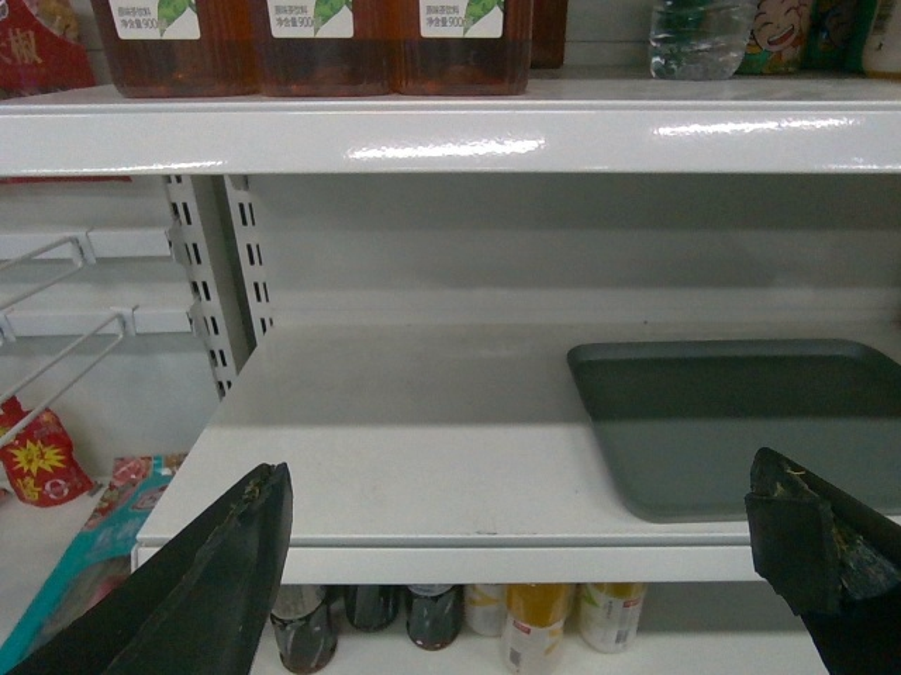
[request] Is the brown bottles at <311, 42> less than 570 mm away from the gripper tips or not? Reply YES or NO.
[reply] YES
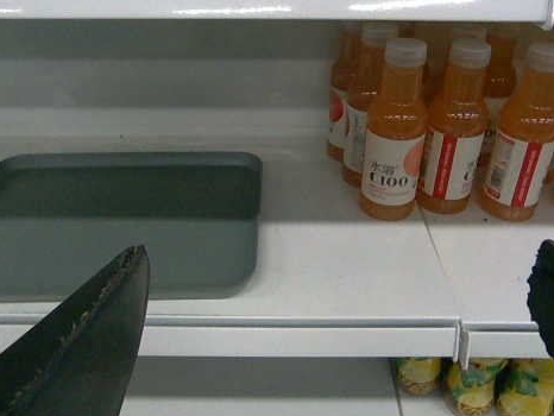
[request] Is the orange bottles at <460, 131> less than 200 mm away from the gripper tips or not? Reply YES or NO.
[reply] NO
